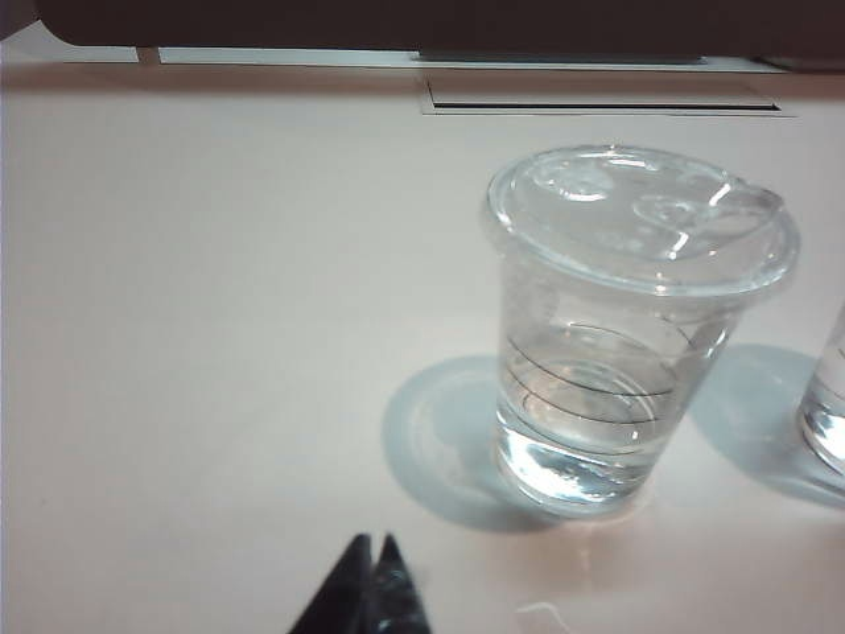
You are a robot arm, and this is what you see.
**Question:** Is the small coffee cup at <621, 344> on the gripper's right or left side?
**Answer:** right

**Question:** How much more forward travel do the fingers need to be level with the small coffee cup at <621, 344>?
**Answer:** 0.090 m

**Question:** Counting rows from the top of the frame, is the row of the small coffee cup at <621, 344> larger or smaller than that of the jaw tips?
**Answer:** smaller

